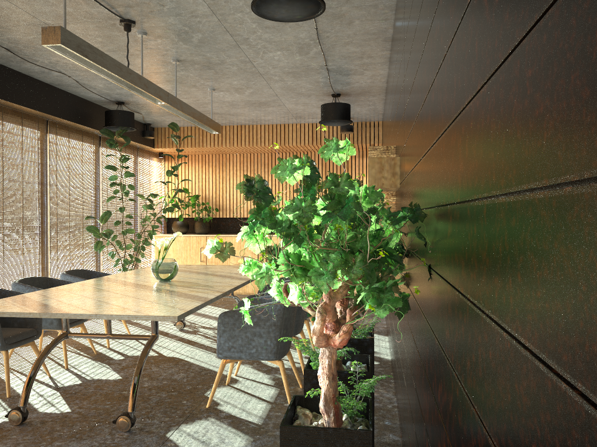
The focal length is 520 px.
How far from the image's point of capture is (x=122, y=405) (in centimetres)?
448

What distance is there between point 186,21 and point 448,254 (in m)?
4.27

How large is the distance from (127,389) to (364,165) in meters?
7.51

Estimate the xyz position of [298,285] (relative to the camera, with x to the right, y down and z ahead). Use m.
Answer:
(0.00, 0.23, 1.95)

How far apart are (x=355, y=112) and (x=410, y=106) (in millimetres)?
6372

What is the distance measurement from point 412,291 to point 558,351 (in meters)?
2.17

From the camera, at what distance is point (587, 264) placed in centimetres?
52

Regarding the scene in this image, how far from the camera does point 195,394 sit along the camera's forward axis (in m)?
4.74

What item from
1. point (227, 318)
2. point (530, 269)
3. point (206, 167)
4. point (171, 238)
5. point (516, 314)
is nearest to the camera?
point (530, 269)

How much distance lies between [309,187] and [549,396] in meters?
1.49

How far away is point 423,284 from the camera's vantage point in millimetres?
2157

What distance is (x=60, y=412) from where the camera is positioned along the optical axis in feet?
14.1

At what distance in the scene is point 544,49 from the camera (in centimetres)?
65

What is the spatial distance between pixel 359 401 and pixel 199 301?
247 centimetres

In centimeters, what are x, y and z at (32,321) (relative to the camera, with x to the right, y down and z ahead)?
(-270, 100, 526)

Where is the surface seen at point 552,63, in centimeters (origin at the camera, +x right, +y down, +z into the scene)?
(30, -19, 62)

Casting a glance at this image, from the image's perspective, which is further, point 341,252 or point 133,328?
point 133,328

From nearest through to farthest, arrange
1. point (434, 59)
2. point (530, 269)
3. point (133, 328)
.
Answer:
point (530, 269), point (434, 59), point (133, 328)

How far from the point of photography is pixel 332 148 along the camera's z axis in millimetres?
1955

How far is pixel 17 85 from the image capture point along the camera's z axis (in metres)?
6.53

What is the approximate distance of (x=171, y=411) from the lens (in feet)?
14.2

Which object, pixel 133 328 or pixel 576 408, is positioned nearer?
pixel 576 408

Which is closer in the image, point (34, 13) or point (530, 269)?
point (530, 269)
